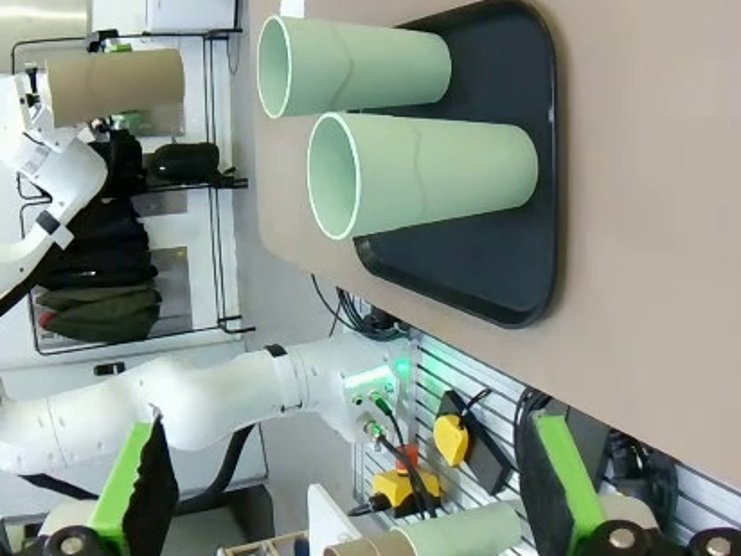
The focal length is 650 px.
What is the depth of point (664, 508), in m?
0.530
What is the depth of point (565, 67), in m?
0.436
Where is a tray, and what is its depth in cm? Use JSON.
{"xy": [490, 267], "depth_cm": 54.9}
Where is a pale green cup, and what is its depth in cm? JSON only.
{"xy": [385, 173], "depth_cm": 41.1}
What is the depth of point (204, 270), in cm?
410.7
